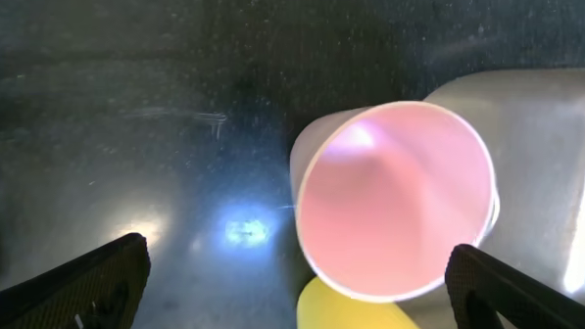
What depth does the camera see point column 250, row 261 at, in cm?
20.3 centimetres from the camera.
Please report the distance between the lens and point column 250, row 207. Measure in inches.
Depth: 7.8 inches.
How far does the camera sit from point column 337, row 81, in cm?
19.4 centimetres, roughly.
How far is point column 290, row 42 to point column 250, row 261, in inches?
I'd say 5.4 inches.
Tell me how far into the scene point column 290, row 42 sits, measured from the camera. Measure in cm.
About 18.5 centimetres.
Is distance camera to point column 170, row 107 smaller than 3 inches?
no
